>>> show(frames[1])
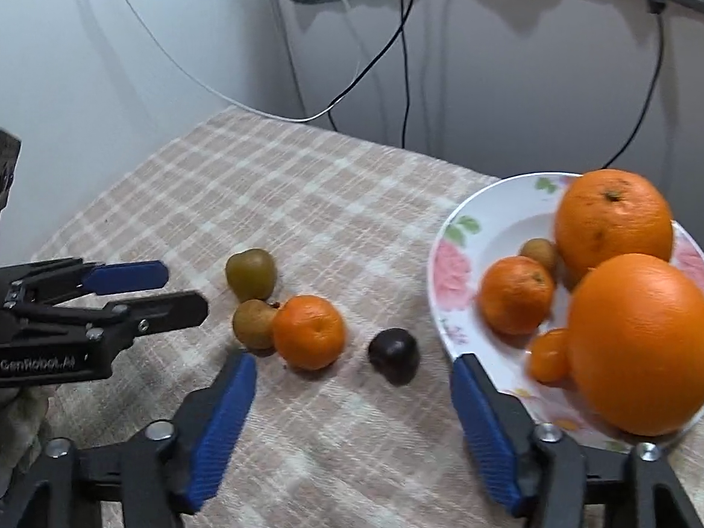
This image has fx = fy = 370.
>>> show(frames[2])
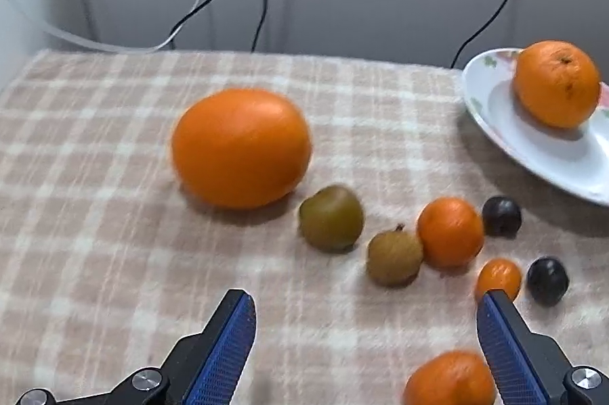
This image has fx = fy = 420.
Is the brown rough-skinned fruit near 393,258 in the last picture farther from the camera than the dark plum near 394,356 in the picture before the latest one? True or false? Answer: True
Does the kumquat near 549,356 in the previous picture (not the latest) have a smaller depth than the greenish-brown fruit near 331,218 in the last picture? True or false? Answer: True
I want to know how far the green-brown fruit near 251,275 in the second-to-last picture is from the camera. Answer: Approximately 21.2cm
